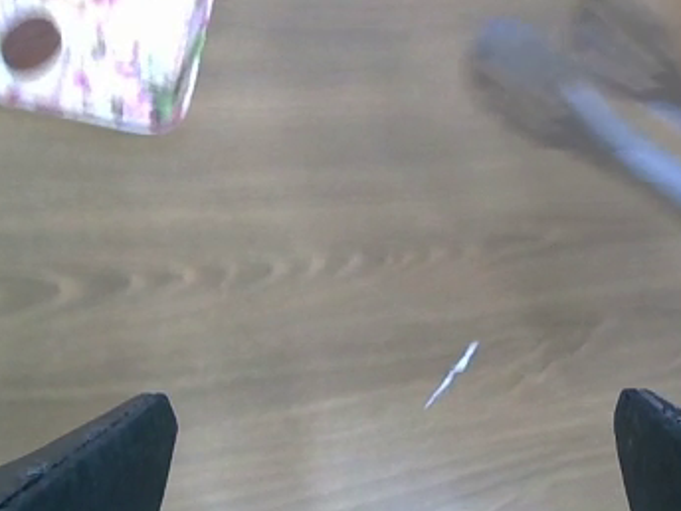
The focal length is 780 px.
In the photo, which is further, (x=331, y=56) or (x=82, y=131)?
(x=331, y=56)

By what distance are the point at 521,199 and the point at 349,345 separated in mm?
150

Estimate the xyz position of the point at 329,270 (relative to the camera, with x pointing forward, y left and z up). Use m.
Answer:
(0.445, 0.006, -0.009)

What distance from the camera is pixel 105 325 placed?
41.0 centimetres

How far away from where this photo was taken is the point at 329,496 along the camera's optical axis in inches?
16.01

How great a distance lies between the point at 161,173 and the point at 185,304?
75 millimetres

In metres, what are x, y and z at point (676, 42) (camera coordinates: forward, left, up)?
(0.556, -0.244, 0.155)

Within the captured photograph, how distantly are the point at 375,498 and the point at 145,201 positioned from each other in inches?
8.05

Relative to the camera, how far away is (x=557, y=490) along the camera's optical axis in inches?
17.10

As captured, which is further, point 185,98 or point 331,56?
point 331,56

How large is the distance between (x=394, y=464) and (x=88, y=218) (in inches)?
8.33

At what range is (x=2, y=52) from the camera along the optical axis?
43.8 centimetres

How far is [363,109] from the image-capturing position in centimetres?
48.1

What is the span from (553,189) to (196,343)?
24.5 cm

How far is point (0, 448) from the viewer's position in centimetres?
38.2

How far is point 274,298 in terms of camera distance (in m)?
0.433

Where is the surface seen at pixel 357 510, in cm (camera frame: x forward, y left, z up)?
(40.7, -0.9, -13.7)

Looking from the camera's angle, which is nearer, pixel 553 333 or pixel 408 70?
pixel 553 333

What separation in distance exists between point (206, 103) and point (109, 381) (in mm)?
167

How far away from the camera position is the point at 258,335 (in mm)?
425

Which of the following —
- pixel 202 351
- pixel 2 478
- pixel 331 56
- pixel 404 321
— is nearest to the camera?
pixel 2 478

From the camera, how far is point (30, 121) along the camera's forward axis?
17.08 inches

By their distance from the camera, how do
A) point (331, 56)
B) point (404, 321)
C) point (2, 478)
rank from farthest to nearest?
point (331, 56), point (404, 321), point (2, 478)
